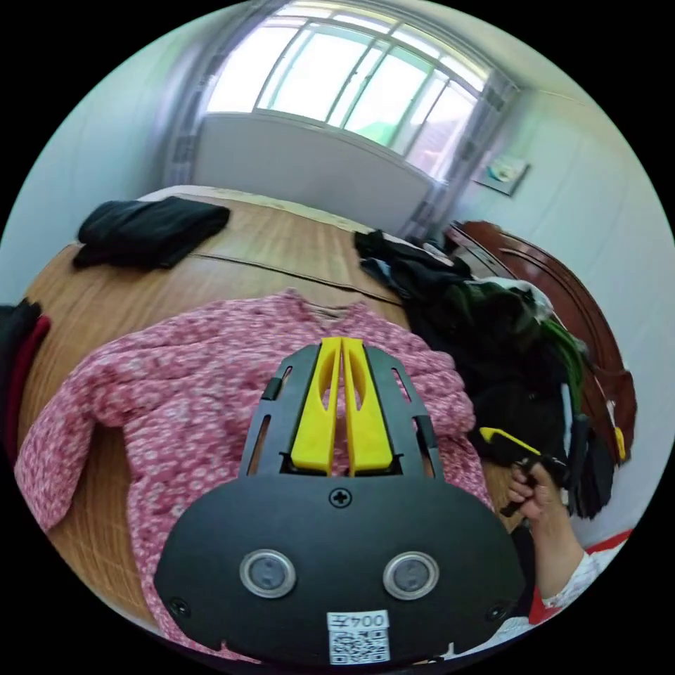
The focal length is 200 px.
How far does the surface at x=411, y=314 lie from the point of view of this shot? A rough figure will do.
~619mm
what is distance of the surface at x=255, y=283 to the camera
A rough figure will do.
~444mm
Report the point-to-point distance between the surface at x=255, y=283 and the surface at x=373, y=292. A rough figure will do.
~358mm
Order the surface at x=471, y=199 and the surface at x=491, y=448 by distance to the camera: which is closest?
the surface at x=491, y=448
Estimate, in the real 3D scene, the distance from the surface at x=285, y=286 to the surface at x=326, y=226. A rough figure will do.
~661mm
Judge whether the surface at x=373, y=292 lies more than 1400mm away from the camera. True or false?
false
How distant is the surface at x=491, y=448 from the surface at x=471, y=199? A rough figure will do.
~2231mm
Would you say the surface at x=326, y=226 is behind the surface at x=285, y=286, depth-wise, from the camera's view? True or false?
true
